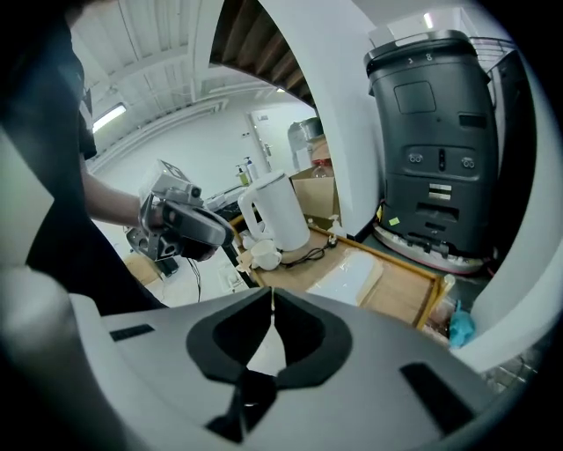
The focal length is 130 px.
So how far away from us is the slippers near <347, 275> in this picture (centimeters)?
about 27.0 centimeters
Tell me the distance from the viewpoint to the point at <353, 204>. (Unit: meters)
about 0.676 meters
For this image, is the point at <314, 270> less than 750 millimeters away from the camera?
yes
